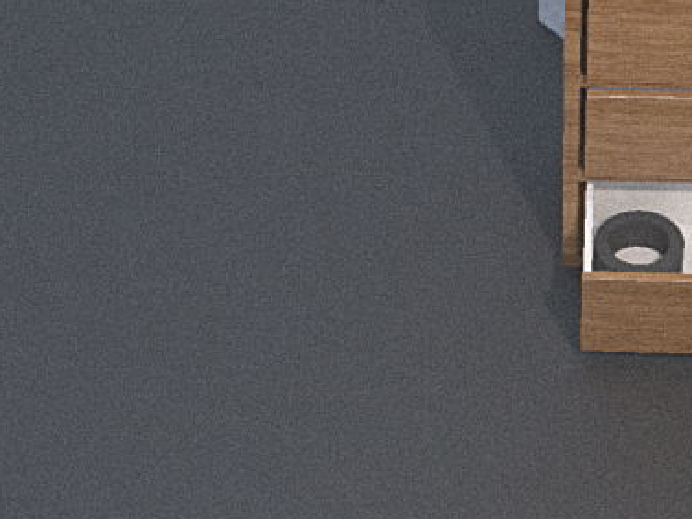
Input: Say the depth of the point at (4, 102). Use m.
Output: 2.64 metres
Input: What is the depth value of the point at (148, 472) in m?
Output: 2.16 metres
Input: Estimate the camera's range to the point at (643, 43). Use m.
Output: 2.05 metres
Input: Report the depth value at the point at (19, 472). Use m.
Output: 2.18 metres
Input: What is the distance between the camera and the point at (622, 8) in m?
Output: 2.02 metres
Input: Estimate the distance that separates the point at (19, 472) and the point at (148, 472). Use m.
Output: 0.15 metres
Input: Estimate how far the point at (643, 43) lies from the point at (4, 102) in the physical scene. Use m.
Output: 0.99 metres
